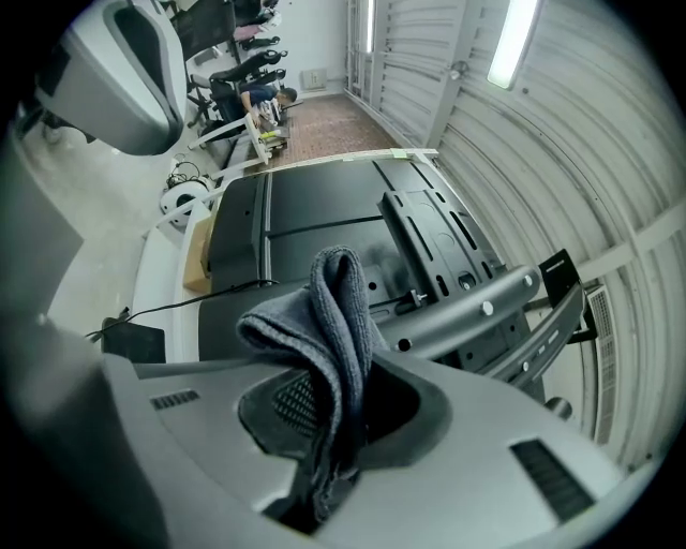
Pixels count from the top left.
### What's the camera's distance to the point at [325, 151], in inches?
Estimated at 74.3 inches.

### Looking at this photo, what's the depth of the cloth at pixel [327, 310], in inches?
It's about 3.1 inches away.

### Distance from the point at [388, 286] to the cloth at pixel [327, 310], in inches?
Around 7.2 inches.

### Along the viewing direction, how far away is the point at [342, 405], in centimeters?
Roughly 7.2 centimeters from the viewpoint.

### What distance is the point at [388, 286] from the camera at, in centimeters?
24.4 centimeters, roughly.

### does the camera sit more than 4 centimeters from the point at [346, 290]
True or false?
true

